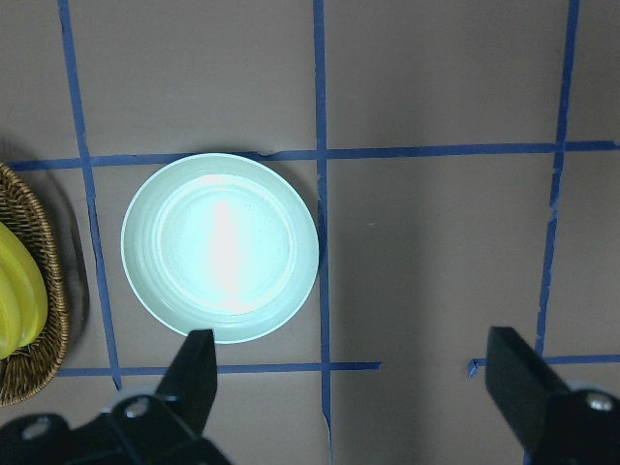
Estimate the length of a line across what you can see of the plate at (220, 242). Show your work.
Actual span ≈ 19.6 cm
Edges: (123, 225), (316, 269)
Span in the image = √((316 − 123)² + (269 − 225)²) = 198 px
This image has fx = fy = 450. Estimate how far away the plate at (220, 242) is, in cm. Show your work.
Distance from the camera = focal length × actual span ÷ span in the image = 450 × 19.6 ÷ 198 = 44.5 cm
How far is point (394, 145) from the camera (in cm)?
45.2
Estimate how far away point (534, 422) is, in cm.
11.3
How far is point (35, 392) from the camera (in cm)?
47.2
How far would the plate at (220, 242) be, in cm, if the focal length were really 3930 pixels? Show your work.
Distance from the camera = focal length × actual span ÷ span in the image = 3930 × 19.6 ÷ 198 = 389.0 cm
